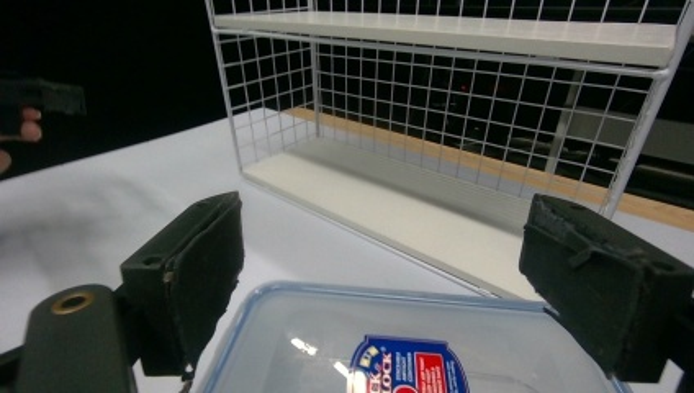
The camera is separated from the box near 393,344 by 26.0 cm.
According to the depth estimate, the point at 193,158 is 54.7 cm from the camera.
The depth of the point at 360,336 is 27.0 cm.
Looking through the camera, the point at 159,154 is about 55.9 cm away.
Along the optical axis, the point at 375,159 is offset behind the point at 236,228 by 43.1 cm.
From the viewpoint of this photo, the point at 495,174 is 47.5 cm away.
